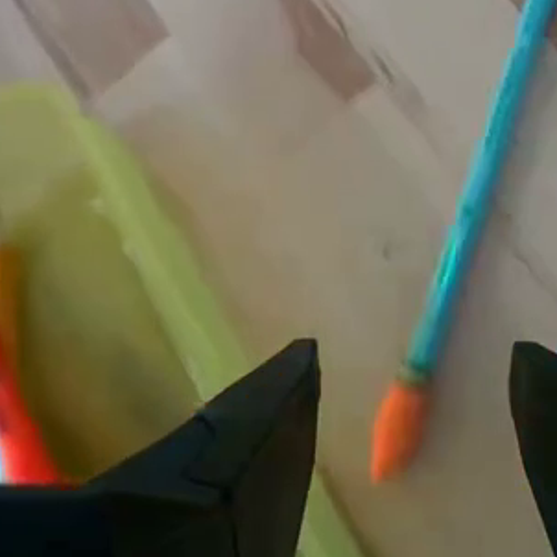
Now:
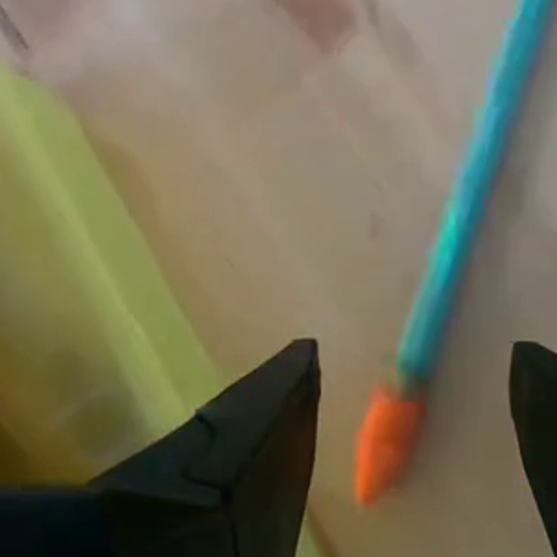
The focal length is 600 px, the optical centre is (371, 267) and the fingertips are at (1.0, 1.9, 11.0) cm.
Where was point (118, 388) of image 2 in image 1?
[182, 380]
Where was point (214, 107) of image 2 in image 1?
[250, 147]
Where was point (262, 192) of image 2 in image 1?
[290, 219]
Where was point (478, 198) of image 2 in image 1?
[474, 222]
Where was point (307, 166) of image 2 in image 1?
[328, 197]
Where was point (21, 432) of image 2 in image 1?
[87, 424]
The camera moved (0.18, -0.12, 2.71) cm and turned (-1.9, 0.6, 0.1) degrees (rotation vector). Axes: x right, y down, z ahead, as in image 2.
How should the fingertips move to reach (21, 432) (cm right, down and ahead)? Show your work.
Match in image 1: (87, 424)
Lens distortion: small
With the camera's turn undone = (87, 424) rotated by (1.9, -0.6, -0.1) degrees = (82, 404)
Parallax in x = 82 − 21 = 61 px
Pixels from centre = 82 − 371 = -289 px
Depth = (focal length × move right − pixels from centre × move ahead) / parallax = (600 × 0.18 − (-289) × 2.71) / 61 = (108 − (-783.19)) / 61 = 891.19 / 61 = 14.6 cm
Right of the camera = (x − centre x) × depth / focal length = (21 − 371) × 14.6 / 600 = -8.5 cm
Down from the camera = (y − centre y) × depth / focal length = (432 − 267) × 14.6 / 600 = 4.0 cm
From the fingertips = (right, down, depth) − fingertips = (-8.5, 4.0, 14.6) − (1.0, 1.9, 11.0) = (-9.5, 2.1, 3.6) cm
Between the fingers? no
